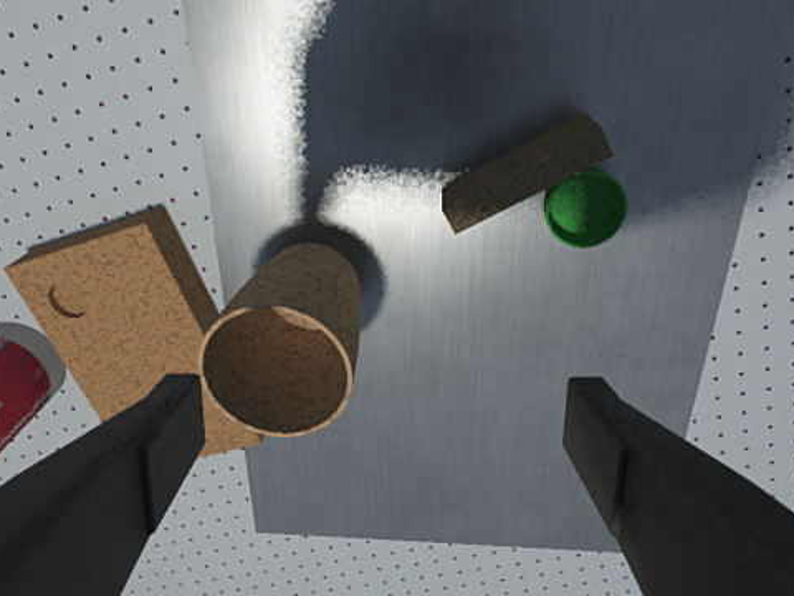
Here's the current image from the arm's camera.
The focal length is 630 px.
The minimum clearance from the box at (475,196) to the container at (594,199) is 5mm.
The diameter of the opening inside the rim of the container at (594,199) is 30mm.
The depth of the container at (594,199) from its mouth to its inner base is 13mm.
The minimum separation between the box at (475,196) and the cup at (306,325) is 50mm.
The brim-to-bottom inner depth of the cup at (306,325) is 72mm.
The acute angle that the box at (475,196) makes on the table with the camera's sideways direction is 30°.
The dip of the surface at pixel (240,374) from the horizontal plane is 87°.
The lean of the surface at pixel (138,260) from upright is 90°.
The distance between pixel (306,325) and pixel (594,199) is 144mm.
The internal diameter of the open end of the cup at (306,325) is 54mm.
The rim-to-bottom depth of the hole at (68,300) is 5mm.
